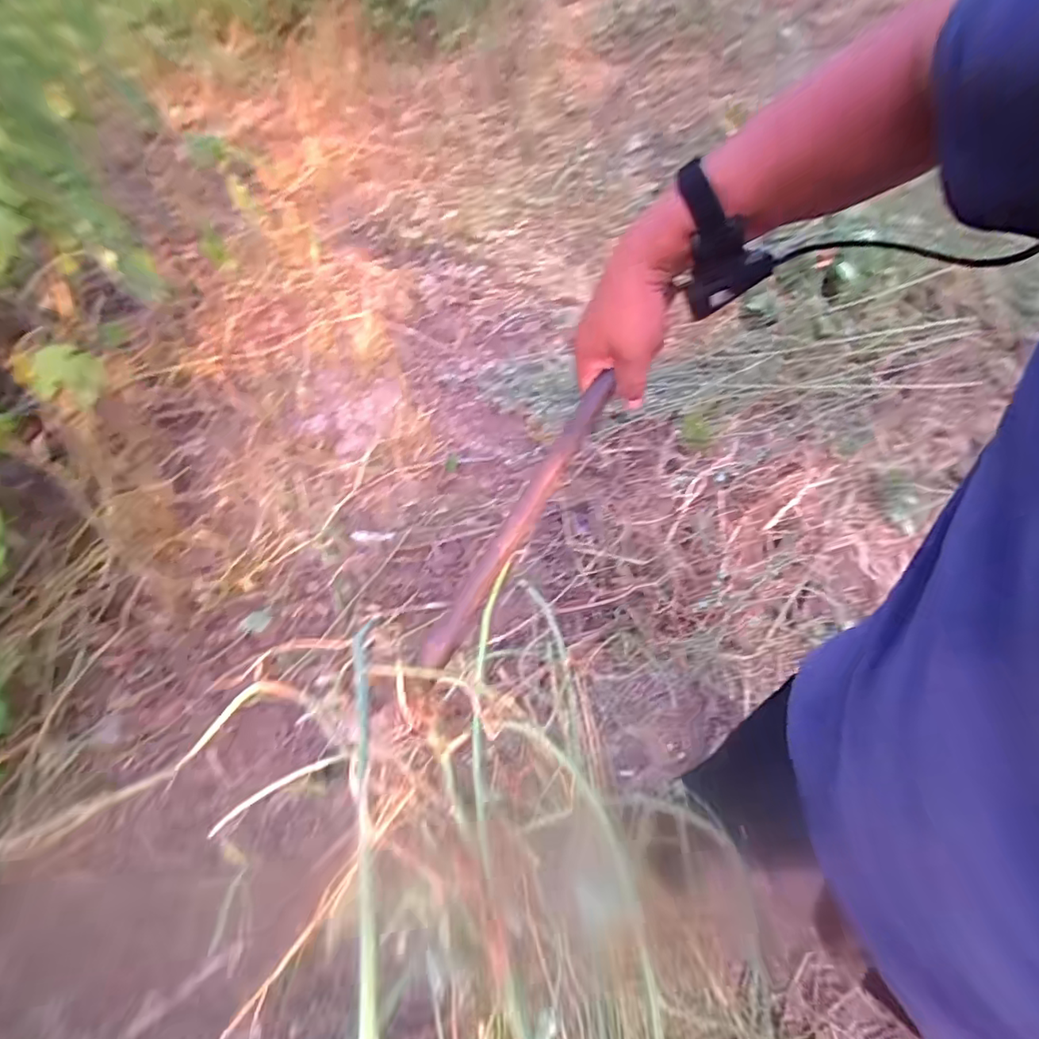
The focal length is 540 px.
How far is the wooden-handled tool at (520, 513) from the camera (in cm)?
50.7
